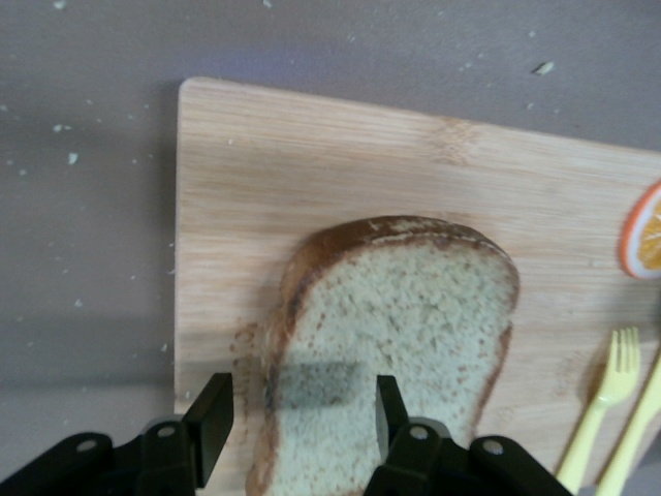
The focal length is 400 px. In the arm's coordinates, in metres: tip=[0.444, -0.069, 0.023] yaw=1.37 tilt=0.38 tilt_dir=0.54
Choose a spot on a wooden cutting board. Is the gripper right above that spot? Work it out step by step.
Wooden cutting board: at (311, 155)
Where the gripper would land: (306, 395)
Error right in the image ≈ 0.009 m
Error up in the image ≈ 0.094 m
Image right, in the arm's axes = (cos(yaw), sin(yaw)) = (cos(1.37), sin(1.37)) = (0.199, 0.980)
Image up, in the arm's axes = (-sin(yaw), cos(yaw)) = (-0.980, 0.199)
Move = error right × image right + error up × image up = 0.009 × (0.199, 0.980) + 0.094 × (-0.980, 0.199) = (-0.090, 0.028) m
New position = tip + move = (0.444, -0.069) + (-0.090, 0.028) = (0.354, -0.041) m
Distance to move = √((-0.090)² + 0.028²) = 0.094 m
Lined up (within 0.02 m)? 0.094 ≥ 0.02, so no
